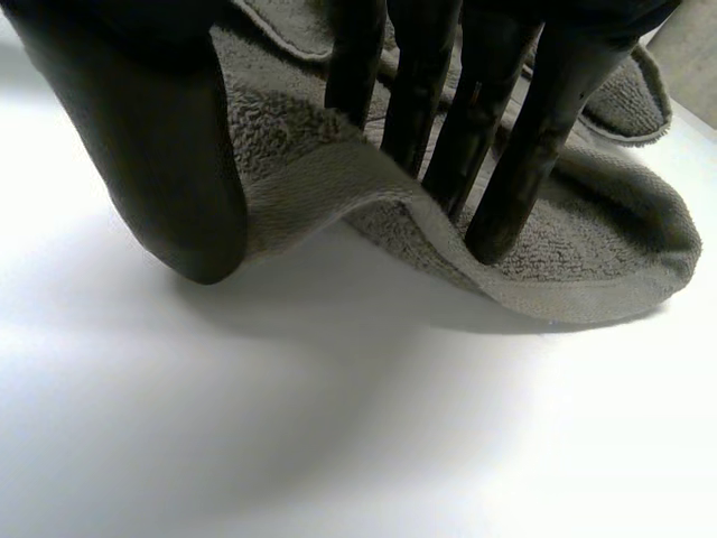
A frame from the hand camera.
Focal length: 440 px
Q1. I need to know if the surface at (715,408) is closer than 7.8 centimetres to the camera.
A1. No.

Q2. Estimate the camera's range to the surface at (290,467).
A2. Approx. 10.7 centimetres.

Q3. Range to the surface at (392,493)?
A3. Approx. 10.9 centimetres.

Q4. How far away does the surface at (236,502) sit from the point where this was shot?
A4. Approx. 9.9 centimetres.

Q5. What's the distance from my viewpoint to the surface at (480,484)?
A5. Approx. 11.6 centimetres.

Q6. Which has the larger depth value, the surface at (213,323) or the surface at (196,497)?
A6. The surface at (213,323).

